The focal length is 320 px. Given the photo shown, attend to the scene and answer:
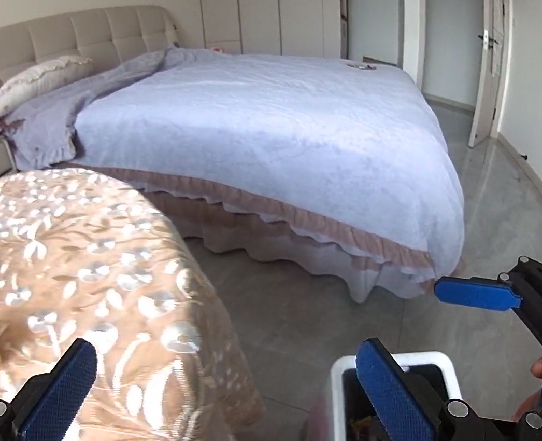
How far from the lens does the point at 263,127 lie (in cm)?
77.0

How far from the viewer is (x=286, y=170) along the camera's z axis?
0.783 meters

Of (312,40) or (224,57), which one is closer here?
(224,57)

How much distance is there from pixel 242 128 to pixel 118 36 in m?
1.920

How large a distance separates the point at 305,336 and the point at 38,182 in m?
0.703

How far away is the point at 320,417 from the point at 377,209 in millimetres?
464

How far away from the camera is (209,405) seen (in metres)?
0.150

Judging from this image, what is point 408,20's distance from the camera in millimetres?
2389

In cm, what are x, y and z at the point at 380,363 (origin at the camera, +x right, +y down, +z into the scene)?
(3.7, 4.5, 9.3)

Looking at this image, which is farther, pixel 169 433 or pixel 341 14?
pixel 341 14

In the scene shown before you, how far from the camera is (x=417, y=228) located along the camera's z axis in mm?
681

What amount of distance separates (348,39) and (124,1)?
105.17 inches

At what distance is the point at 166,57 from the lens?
1.952 m

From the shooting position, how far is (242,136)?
2.590 feet

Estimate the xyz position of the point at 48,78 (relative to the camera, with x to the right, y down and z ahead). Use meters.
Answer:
(-1.038, -0.739, 1.170)

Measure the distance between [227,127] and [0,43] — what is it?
1579 mm

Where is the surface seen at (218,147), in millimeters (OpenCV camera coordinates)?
(-134, -195, 828)

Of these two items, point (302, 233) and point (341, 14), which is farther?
point (341, 14)

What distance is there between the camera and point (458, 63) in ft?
9.675

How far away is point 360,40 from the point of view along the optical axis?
11.327 feet

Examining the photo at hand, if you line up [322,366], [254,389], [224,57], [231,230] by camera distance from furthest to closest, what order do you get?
[224,57] → [231,230] → [322,366] → [254,389]

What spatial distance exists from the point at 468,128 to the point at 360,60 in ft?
5.360

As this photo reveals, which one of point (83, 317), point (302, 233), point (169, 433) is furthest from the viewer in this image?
point (302, 233)
